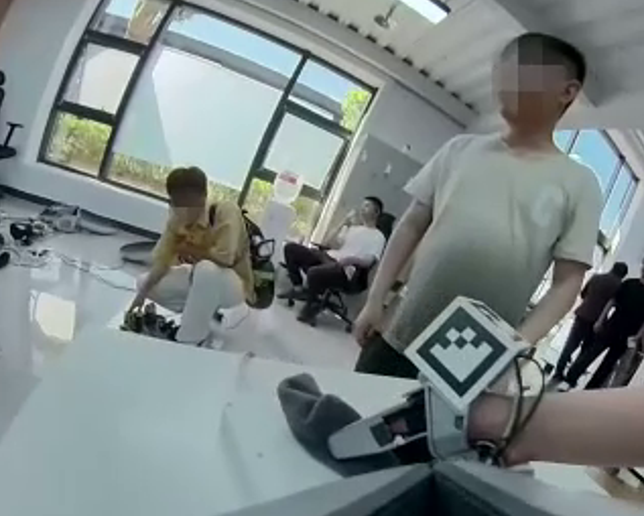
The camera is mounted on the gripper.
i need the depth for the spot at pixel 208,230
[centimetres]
Around 170.4cm
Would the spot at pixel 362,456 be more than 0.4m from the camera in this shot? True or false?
False
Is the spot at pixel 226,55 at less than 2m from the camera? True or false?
False
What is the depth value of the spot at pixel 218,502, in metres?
Around 0.233m
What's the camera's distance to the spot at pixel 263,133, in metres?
Around 3.646m
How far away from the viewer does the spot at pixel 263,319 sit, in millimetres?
Around 2497mm
